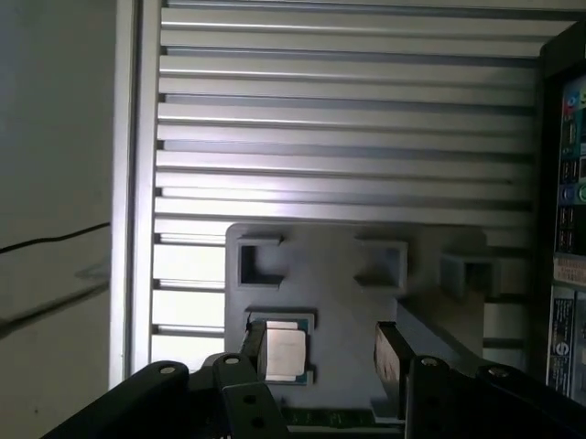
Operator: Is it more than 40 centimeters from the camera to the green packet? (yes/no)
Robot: No green packet in this image.
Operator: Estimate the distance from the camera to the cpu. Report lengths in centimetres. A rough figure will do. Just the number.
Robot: 29
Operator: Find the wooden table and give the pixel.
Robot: Not found.
